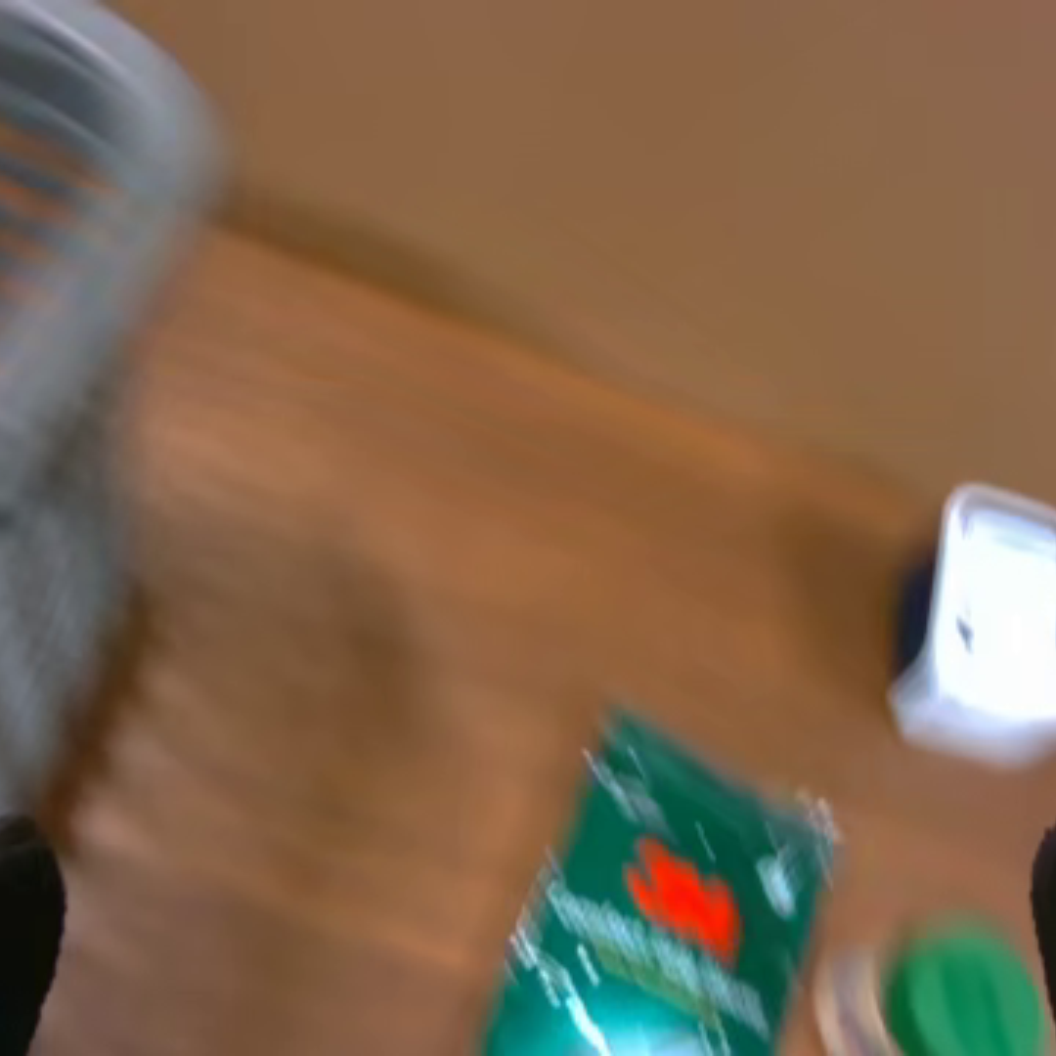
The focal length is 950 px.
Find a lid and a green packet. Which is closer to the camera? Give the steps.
Lid: pixel (957, 987), depth ~ 40.3 cm
Green packet: pixel (664, 922), depth ~ 44.9 cm
Compare the depths: 40.3 < 44.9
Closer: lid
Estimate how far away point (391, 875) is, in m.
0.448
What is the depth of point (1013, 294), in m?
0.522
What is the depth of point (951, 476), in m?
0.645
